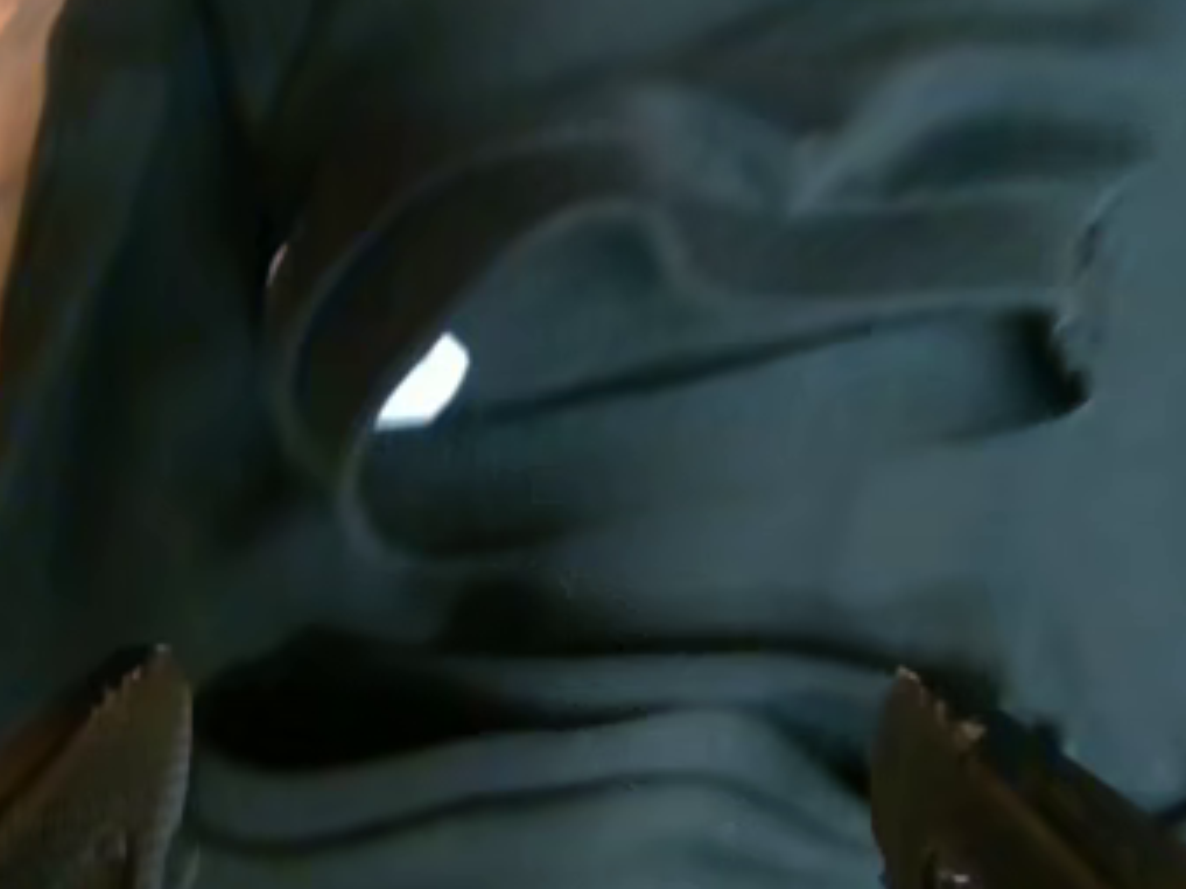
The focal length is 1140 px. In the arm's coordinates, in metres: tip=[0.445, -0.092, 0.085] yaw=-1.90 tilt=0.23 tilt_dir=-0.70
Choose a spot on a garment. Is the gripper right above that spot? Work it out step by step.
Garment: at (1012, 225)
Where the gripper would land: (489, 382)
Gap right in the image ≈ 0.084 m
Gap up in the image ≈ 0.024 m
Image right, in the arm's axes = (cos(yaw), sin(yaw)) = (cos(-1.90), sin(-1.90)) = (-0.323, -0.946)
Image up, in the arm's axes = (-sin(yaw), cos(yaw)) = (0.946, -0.323)
Move = gap right × image right + gap up × image up = 0.084 × (-0.323, -0.946) + 0.024 × (0.946, -0.323) = (-0.004, -0.087) m
Target = tip + move = (0.445, -0.092) + (-0.004, -0.087) = (0.441, -0.179) m
Distance to move = √((-0.004)² + (-0.087)²) = 0.087 m
Lined up (within 0.02 m)? 0.087 ≥ 0.02, so no
